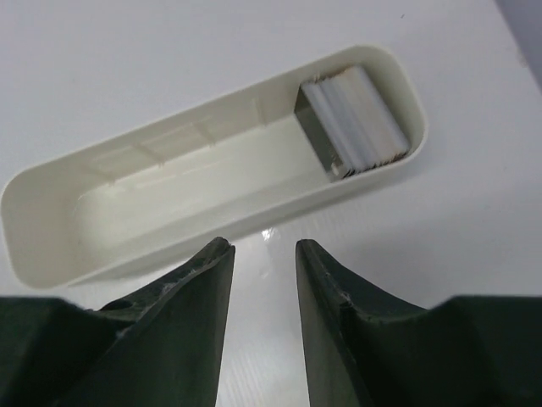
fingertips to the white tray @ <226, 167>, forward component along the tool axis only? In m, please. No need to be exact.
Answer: 0.16
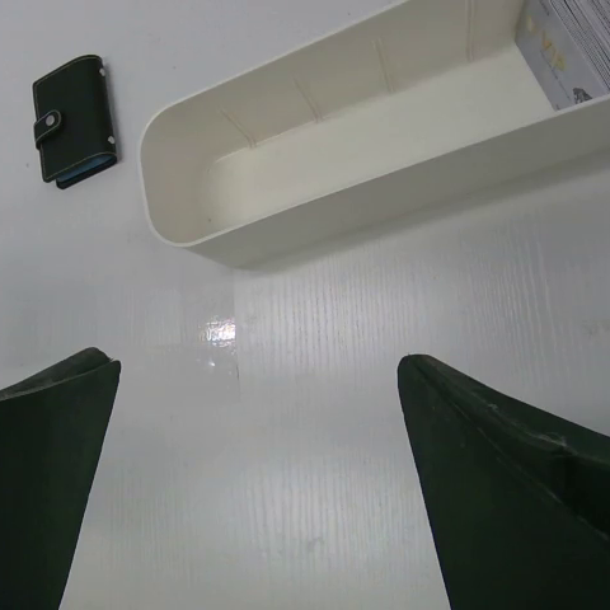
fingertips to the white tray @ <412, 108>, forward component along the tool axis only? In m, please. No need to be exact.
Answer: 0.25
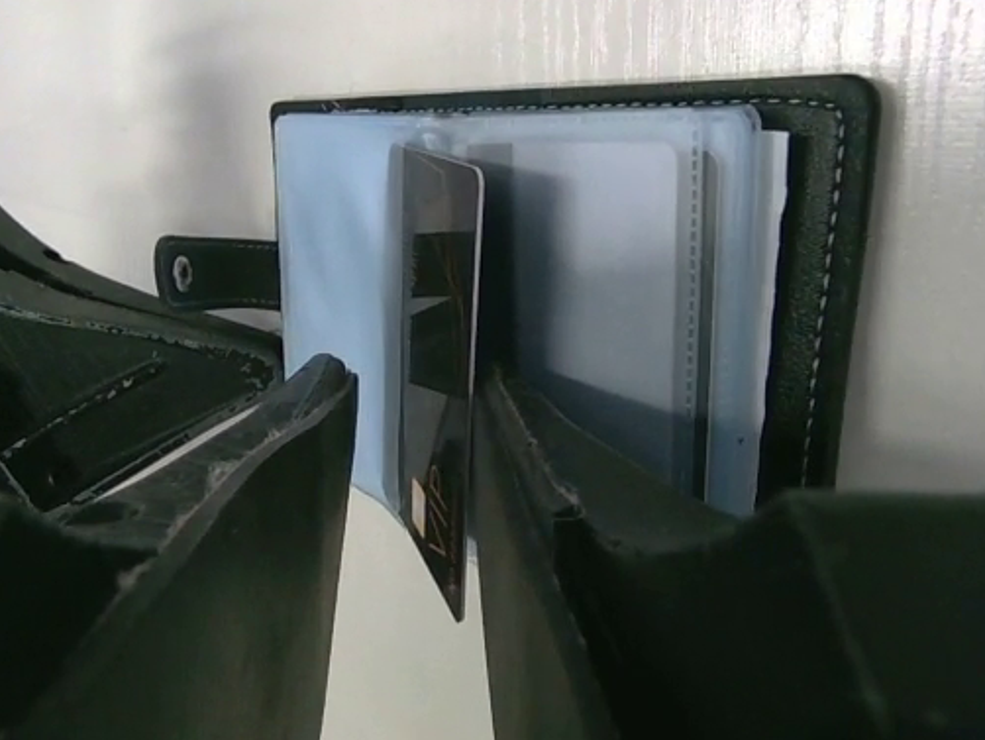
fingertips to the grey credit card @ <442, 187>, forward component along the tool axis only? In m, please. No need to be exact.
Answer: 0.02
